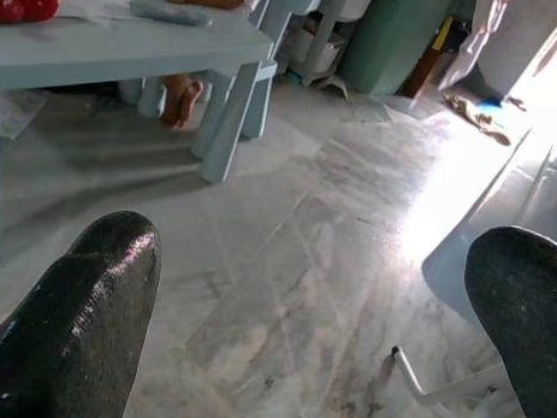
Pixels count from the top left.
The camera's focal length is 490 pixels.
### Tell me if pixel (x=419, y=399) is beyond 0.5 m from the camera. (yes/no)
yes

